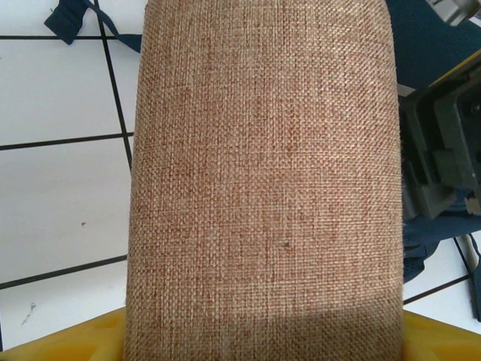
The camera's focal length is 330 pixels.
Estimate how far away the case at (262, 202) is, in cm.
7.3
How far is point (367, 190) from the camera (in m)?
0.070
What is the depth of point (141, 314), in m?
0.066
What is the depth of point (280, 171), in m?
0.067
